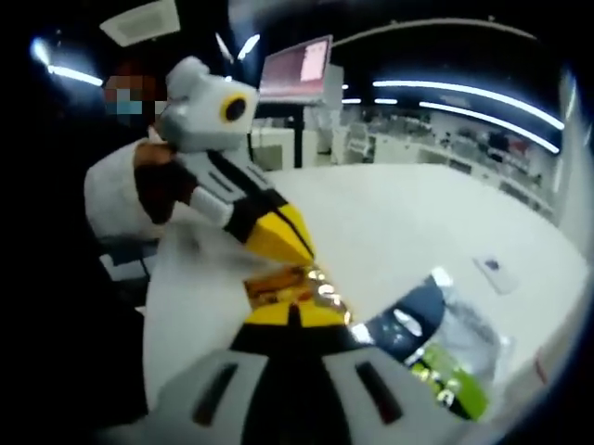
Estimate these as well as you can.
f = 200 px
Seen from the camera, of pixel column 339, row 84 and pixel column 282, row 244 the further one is pixel column 339, row 84.
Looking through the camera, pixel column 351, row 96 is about 431 cm away.
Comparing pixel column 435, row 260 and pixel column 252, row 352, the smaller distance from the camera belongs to pixel column 252, row 352.
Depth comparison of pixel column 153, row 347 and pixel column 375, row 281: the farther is pixel column 375, row 281.
